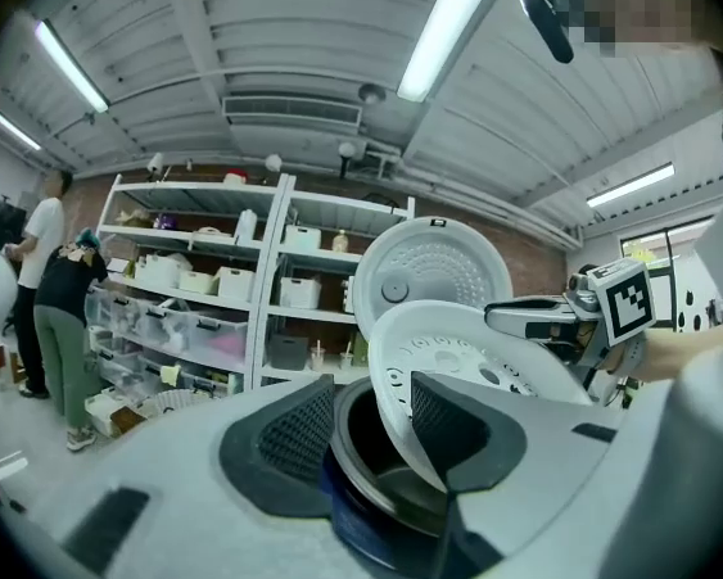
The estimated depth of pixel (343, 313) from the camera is 1329 millimetres.
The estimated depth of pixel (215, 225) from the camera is 1683 millimetres.
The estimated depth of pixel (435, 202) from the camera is 2205 millimetres.
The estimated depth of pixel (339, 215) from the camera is 1545 millimetres.
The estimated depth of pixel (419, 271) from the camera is 313 millimetres.
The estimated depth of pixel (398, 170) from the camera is 1766 millimetres.
